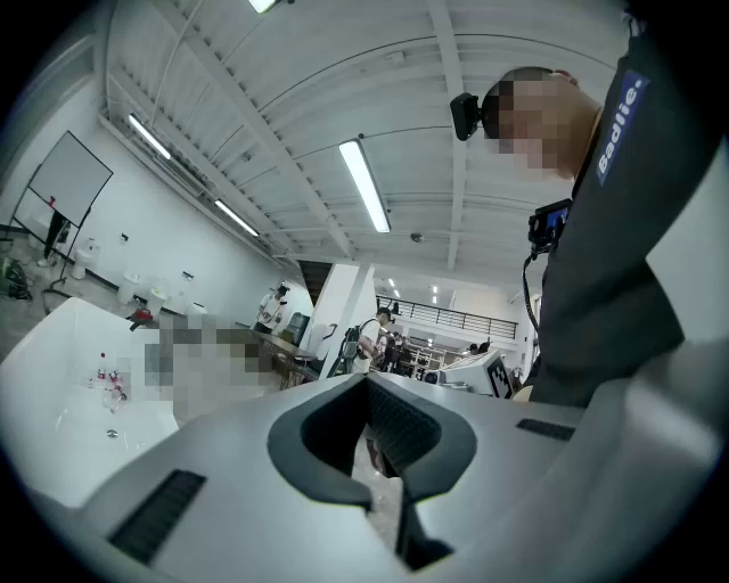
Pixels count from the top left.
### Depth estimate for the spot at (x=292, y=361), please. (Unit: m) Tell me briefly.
Seen from the camera, the spot at (x=292, y=361) lies at a depth of 3.34 meters.

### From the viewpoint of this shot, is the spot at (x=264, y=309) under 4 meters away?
Yes

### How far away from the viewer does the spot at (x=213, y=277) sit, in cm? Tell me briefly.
The camera is separated from the spot at (x=213, y=277) by 382 centimeters.

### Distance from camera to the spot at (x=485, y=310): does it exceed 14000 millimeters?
No

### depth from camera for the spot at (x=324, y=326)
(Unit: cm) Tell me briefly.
The depth of the spot at (x=324, y=326) is 391 centimeters.

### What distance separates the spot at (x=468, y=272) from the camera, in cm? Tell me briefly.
The spot at (x=468, y=272) appears at a camera distance of 273 centimeters.

